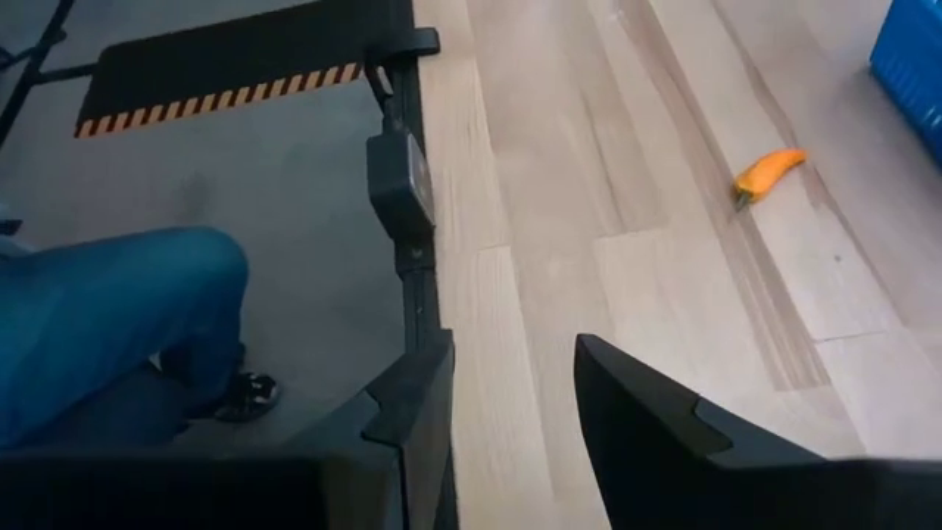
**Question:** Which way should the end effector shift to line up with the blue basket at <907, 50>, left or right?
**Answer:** Right, as far as I can tell.

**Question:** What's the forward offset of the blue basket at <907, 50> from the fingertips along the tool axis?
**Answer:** Still 20.8 cm.

